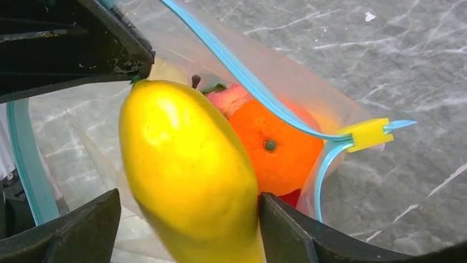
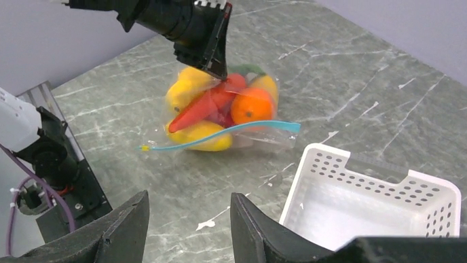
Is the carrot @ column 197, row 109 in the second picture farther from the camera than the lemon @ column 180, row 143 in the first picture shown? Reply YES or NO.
YES.
